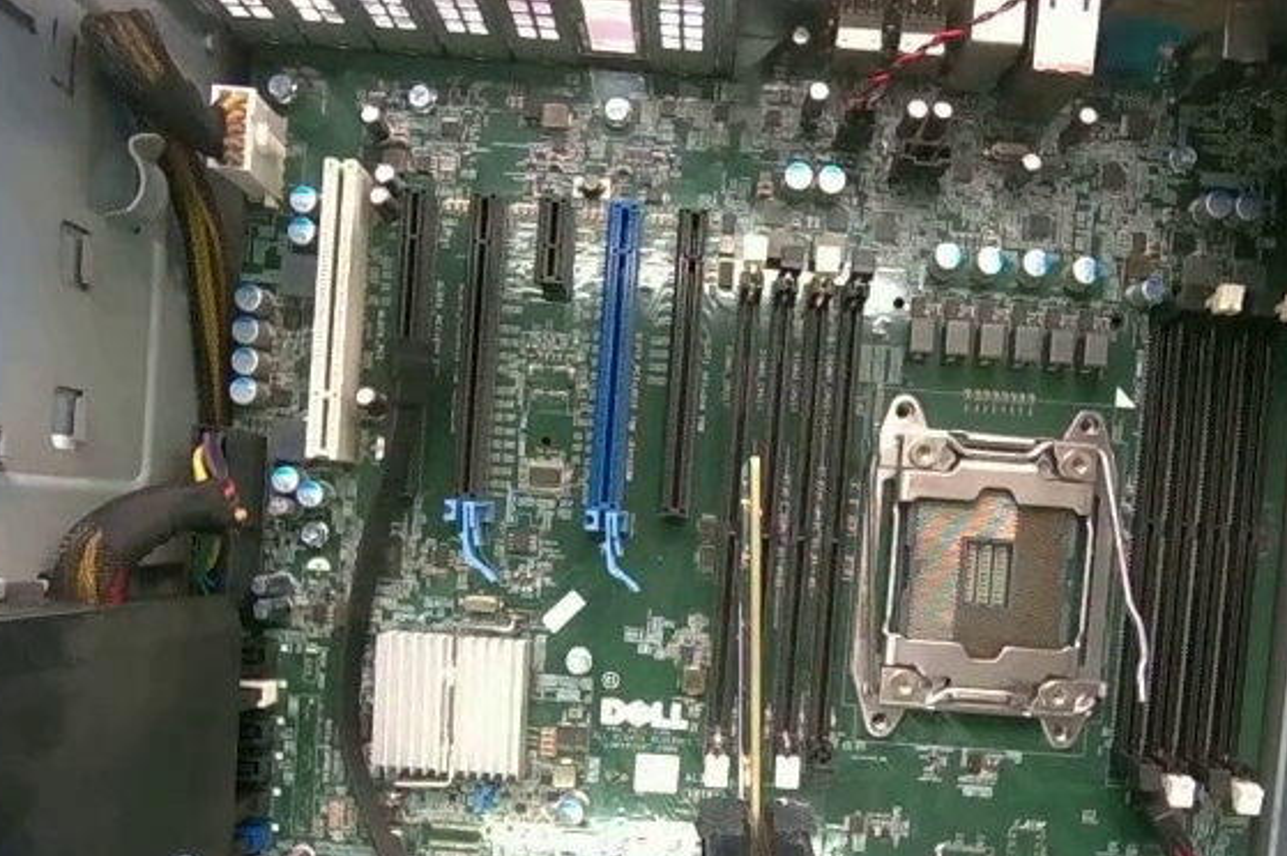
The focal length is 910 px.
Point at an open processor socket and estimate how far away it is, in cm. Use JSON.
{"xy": [979, 564], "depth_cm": 27.4}
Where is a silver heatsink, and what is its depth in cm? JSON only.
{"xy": [450, 700], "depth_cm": 27.0}
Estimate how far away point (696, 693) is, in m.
0.277
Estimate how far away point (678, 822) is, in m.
0.279
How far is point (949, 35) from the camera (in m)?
0.233
